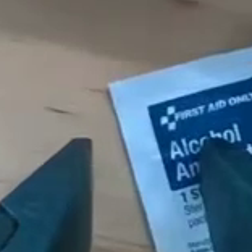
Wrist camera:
**Question:** For this image, determine the depth of the point at (21, 70).
**Answer:** I'd say 9.9 centimetres.

**Question:** Could you estimate how far the point at (74, 186) is from the camera?
**Answer:** I'd say 8.2 centimetres.

**Question:** Let me know the depth of the point at (139, 96).
**Answer:** Around 10.0 centimetres.

**Question:** What's the distance between the point at (86, 172) and the point at (104, 146)?
**Answer:** It's about 1.4 centimetres.

